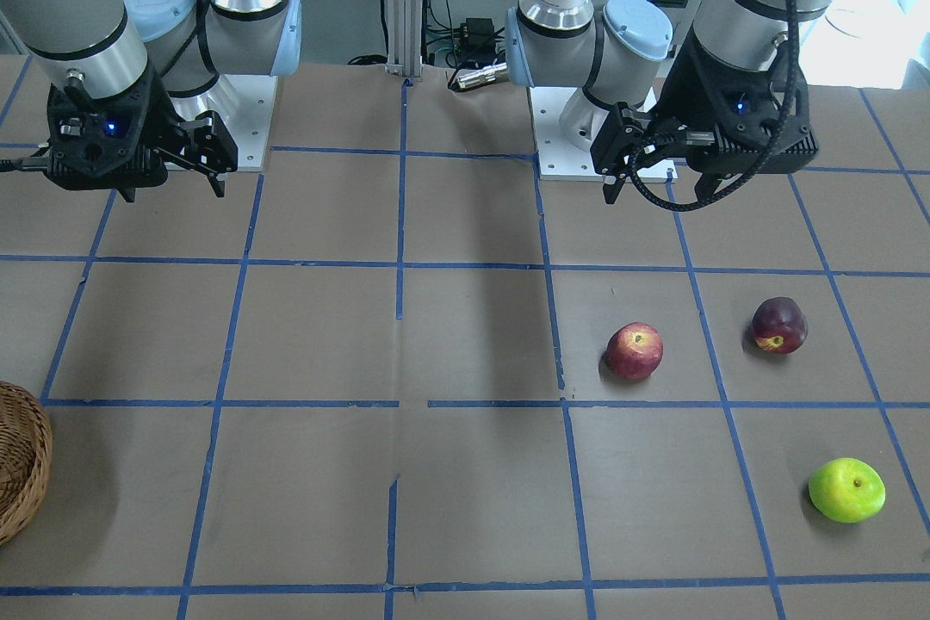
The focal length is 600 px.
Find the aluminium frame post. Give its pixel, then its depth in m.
(404, 17), 1.088 m
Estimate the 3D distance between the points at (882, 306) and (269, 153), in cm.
106.5
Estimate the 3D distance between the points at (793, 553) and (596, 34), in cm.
79.1
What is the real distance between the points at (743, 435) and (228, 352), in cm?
75.4
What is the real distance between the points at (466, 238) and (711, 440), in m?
0.483
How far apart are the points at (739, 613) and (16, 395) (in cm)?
94.6
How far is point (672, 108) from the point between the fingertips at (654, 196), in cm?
12.2
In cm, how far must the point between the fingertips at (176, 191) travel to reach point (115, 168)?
18.0
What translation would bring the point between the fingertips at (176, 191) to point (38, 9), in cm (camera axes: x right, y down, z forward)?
2.0, -6.8, -24.3
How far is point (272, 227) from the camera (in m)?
0.993
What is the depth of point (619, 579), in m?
0.749
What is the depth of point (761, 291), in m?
0.984
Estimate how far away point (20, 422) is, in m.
0.782
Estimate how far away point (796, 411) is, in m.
0.874
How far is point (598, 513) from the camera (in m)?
0.791
